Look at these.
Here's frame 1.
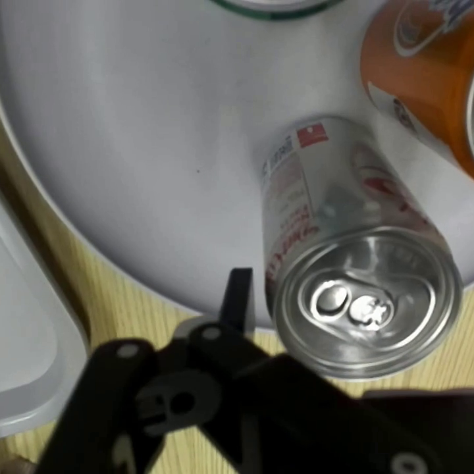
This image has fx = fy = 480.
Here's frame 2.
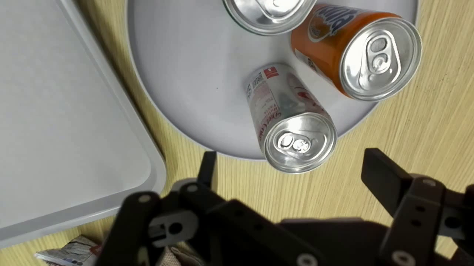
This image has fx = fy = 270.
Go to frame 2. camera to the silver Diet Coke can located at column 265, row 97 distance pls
About 217 mm.
